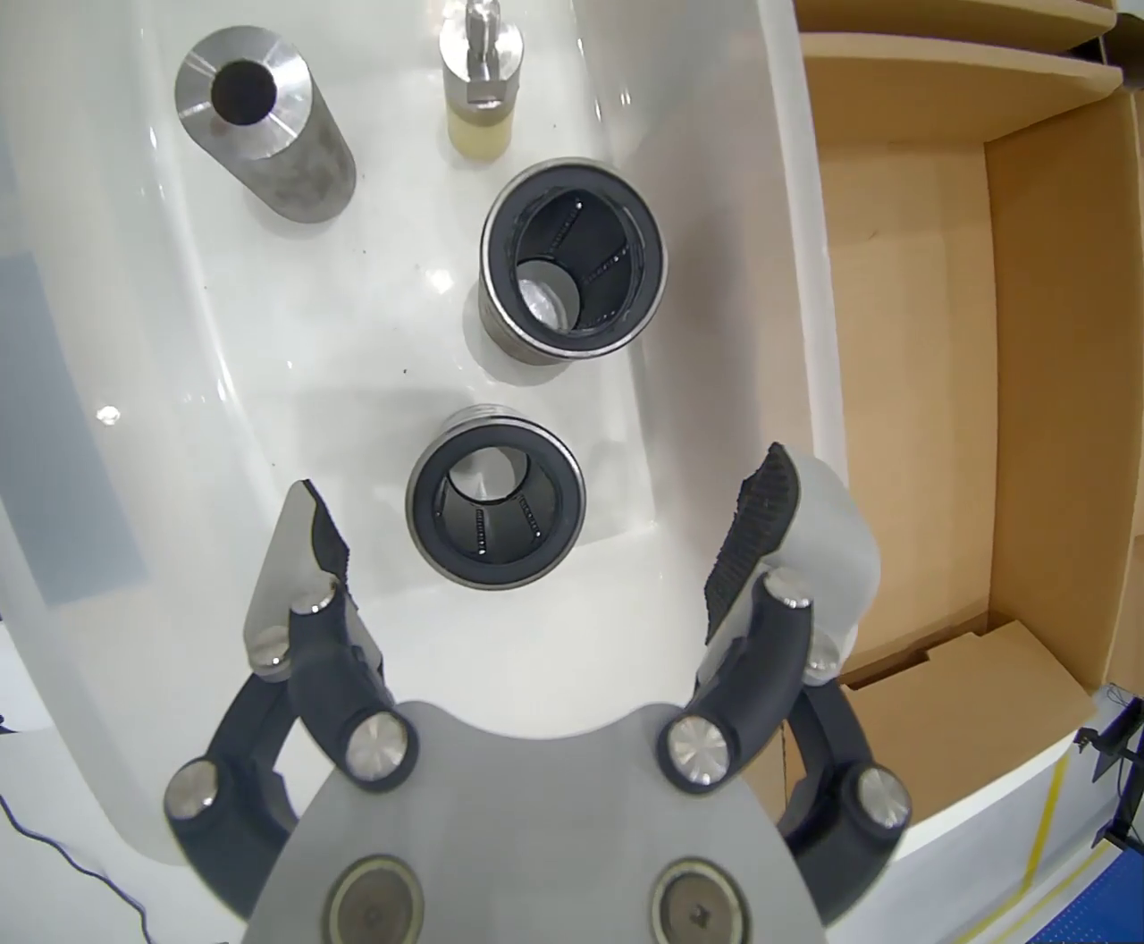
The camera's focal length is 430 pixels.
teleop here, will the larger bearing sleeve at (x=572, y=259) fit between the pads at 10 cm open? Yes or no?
yes

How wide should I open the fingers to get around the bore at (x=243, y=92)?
1.8 cm

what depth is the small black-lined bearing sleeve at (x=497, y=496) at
19.5 cm

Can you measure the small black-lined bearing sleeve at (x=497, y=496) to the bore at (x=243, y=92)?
15.9 cm

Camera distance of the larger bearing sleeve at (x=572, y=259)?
16.3 cm

